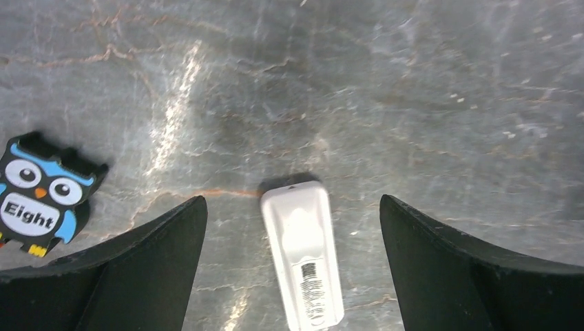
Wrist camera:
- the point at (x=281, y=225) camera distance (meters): 0.210
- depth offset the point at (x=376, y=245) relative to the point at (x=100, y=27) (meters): 0.084
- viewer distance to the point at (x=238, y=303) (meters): 0.250
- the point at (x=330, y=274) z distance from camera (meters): 0.232
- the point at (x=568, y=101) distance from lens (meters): 0.241
